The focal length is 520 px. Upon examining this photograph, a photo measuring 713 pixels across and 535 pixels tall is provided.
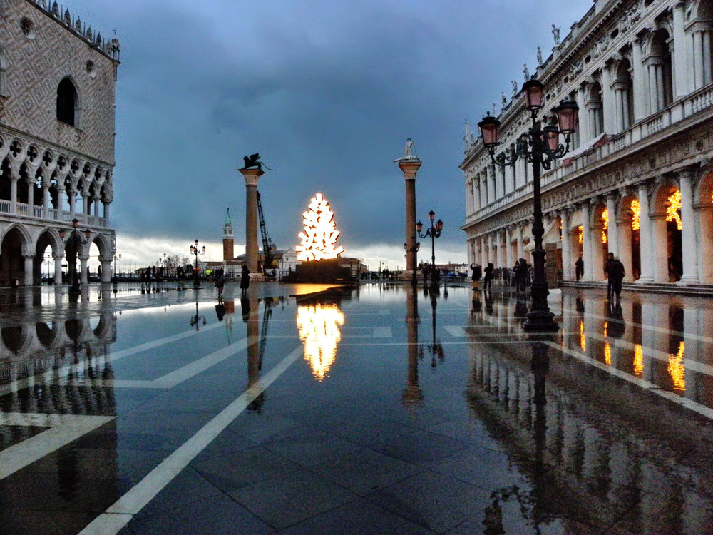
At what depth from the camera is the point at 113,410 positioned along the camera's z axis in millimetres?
4945

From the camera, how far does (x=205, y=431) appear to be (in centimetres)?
425

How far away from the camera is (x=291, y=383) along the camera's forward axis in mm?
6094

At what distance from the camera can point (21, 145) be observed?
151ft

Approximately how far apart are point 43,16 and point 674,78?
170 feet

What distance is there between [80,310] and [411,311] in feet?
35.6

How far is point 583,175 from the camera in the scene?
31.7 metres

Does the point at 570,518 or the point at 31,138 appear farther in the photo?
the point at 31,138

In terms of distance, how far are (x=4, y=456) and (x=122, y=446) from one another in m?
0.78

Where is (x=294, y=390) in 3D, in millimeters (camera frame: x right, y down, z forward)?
(-686, 1353, 5727)

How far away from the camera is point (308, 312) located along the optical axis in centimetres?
1619

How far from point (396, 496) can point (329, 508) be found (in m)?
0.40

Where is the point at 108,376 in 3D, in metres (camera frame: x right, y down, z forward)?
(-3.11, 1.36, 6.53)

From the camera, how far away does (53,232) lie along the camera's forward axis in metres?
50.4

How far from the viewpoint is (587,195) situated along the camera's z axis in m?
31.5

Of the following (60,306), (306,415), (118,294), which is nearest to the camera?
(306,415)

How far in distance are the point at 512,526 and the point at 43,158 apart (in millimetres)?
56779

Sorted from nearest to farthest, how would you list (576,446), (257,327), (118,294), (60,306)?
(576,446) < (257,327) < (60,306) < (118,294)

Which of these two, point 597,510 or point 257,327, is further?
point 257,327

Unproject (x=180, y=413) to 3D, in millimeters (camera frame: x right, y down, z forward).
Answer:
(-1627, 1350, 4820)

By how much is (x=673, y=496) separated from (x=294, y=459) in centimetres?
231

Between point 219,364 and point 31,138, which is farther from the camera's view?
point 31,138

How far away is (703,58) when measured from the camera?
21.6m
